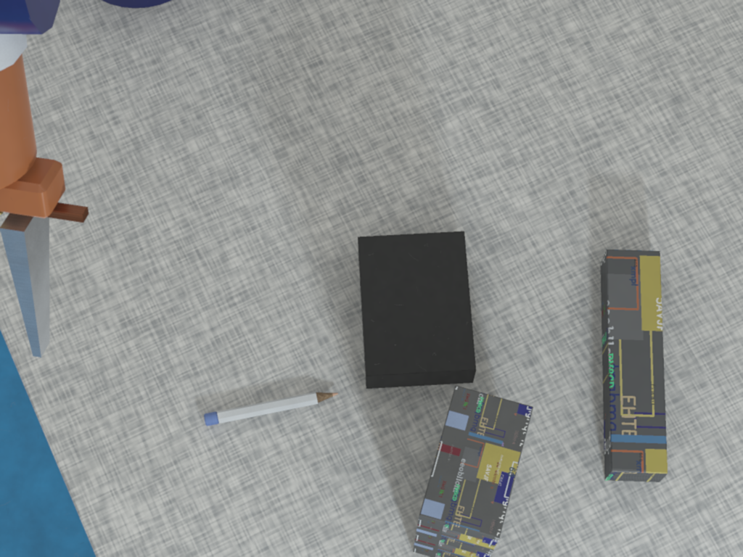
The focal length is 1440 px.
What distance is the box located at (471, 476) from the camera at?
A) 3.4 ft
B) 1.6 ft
A) 3.4 ft
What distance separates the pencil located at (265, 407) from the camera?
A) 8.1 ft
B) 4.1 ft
B) 4.1 ft
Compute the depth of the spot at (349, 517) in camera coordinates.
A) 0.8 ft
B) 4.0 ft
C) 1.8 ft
B) 4.0 ft
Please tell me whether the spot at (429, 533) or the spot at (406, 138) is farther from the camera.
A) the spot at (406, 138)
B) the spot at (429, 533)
A) the spot at (406, 138)
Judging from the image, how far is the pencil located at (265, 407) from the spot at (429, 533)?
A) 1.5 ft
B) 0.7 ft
B) 0.7 ft
